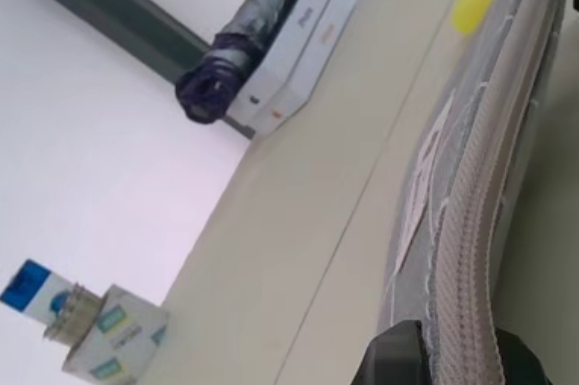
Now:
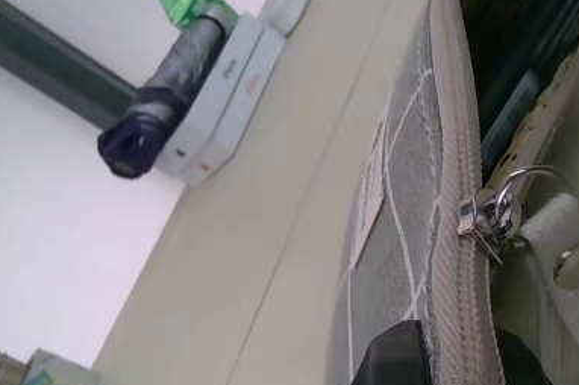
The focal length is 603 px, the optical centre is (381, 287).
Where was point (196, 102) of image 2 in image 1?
[271, 49]
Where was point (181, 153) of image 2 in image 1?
[254, 100]
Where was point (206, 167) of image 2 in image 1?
[279, 115]
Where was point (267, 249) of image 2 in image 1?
[344, 189]
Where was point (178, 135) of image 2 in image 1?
[252, 82]
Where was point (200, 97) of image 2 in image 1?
[276, 45]
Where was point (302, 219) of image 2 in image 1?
[382, 158]
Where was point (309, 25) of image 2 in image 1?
out of view
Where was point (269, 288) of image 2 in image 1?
[347, 225]
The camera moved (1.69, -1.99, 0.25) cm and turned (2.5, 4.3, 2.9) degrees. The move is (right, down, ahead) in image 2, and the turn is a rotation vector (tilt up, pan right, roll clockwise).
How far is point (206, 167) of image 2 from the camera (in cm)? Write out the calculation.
Match in image 1: (279, 115)
Lens distortion: small
With the camera's turn undone = (279, 115) rotated by (-2.5, -4.3, -2.9) degrees = (225, 147)
Disparity in y = 147 - 167 = -20 px
Pixels from centre = 147 - 287 = -140 px
Depth = (focal length * move down - pixels from centre * move ahead) / disparity = (603 * (-1.99) - (-140) * 0.25) / (-20) = (-1199.97 - (-35)) / (-20) = -1164.97 / (-20) = 58.2 cm
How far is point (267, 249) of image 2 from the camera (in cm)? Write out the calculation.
Match in image 1: (344, 189)
Lens distortion: small
With the camera's turn undone = (344, 189) rotated by (-2.5, -4.3, -2.9) degrees = (294, 218)
Disparity in y = 218 - 249 = -31 px
Pixels from centre = 218 - 287 = -69 px
Depth = (focal length * move down - pixels from centre * move ahead) / disparity = (603 * (-1.99) - (-69) * 0.25) / (-31) = (-1199.97 - (-17.25)) / (-31) = -1182.72 / (-31) = 38.2 cm
